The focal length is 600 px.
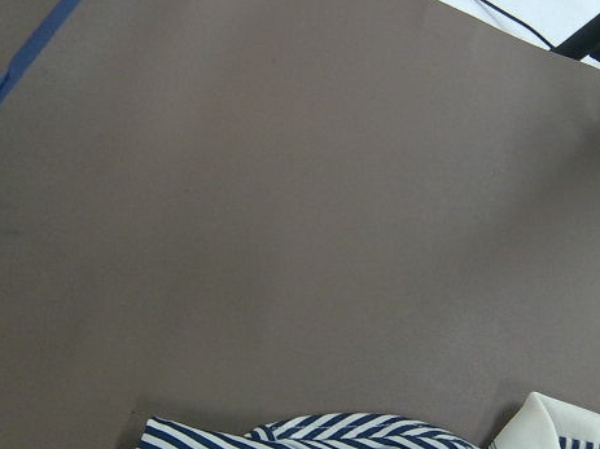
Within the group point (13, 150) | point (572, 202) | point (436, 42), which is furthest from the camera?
point (436, 42)

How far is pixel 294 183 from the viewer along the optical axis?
1.112ft

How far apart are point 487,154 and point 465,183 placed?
0.030 m

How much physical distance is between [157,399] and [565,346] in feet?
0.733

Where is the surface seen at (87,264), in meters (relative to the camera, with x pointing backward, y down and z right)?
(-0.290, 0.019, -0.102)

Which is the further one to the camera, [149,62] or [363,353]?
[149,62]

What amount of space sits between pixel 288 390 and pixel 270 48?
0.208 m

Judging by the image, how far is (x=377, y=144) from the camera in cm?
36.5

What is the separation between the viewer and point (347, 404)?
0.964 feet

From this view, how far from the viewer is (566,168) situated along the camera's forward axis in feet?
1.295

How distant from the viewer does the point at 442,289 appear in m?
0.333

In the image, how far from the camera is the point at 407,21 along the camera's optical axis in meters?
0.416

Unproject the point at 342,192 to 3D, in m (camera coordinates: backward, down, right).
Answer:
(-0.344, -0.019, 0.024)

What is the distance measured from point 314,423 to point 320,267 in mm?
81

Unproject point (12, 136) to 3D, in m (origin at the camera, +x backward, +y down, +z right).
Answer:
(-0.309, -0.045, -0.147)

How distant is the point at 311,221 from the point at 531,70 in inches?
8.43

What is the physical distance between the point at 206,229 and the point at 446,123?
0.173m

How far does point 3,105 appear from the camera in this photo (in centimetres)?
31.5

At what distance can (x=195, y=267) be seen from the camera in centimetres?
30.3

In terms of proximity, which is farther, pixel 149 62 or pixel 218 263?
pixel 149 62

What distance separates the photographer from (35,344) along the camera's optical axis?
26.9 cm

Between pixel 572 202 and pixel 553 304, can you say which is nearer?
pixel 553 304

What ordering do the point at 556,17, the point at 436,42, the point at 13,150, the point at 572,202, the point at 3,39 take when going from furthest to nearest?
1. the point at 556,17
2. the point at 436,42
3. the point at 572,202
4. the point at 3,39
5. the point at 13,150
